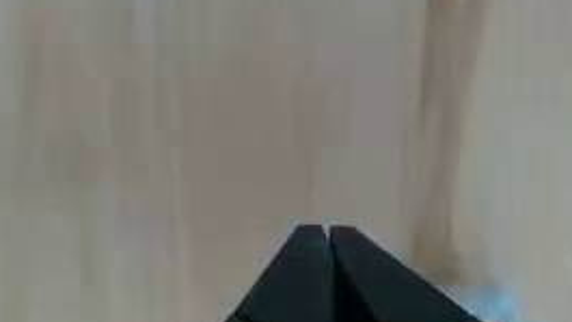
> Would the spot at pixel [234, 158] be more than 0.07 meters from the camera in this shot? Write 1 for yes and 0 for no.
1
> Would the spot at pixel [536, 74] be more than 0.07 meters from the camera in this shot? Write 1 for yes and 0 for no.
1
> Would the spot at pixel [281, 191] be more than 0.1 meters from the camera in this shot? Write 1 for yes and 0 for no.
1
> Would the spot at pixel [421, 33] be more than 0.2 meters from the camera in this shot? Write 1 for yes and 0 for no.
0
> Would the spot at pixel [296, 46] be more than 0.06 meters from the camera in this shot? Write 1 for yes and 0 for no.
1
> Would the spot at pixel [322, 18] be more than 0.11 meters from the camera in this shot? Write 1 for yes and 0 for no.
1
